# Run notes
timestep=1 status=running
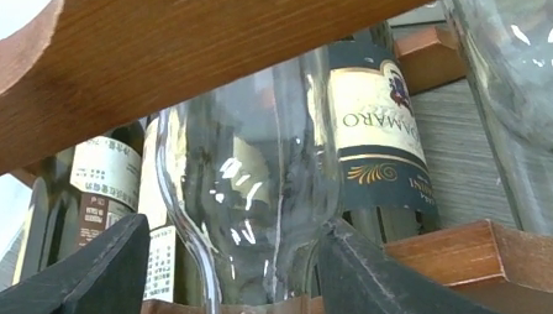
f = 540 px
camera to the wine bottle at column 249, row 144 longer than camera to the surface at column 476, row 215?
No
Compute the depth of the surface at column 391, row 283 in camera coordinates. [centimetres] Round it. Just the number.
10
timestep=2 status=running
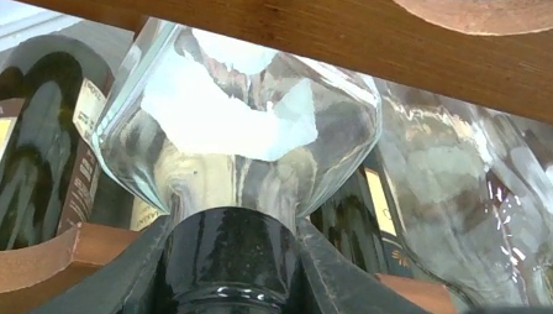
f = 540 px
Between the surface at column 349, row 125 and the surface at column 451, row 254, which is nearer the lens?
surface at column 349, row 125
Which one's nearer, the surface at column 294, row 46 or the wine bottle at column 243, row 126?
surface at column 294, row 46
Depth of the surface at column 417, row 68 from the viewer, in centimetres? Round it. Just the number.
11
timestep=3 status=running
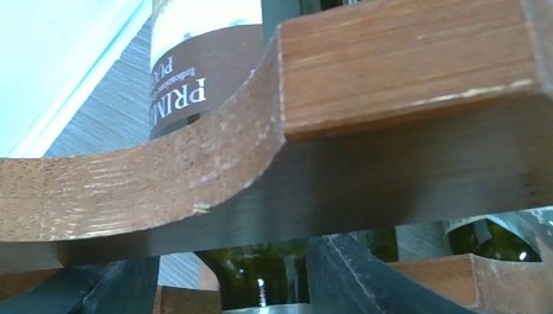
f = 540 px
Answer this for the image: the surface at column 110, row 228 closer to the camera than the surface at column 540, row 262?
Yes
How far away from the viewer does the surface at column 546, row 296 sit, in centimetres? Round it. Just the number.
15
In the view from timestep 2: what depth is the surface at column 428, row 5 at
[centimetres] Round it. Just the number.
11
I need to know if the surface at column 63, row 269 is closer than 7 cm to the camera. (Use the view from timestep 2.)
No
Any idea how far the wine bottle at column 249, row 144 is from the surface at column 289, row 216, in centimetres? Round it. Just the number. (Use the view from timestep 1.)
2
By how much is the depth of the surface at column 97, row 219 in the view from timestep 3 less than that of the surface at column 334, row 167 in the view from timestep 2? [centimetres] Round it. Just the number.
6
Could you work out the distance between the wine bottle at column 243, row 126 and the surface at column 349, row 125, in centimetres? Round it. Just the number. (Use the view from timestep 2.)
3
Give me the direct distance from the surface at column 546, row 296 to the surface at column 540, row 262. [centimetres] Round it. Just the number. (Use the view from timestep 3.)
1
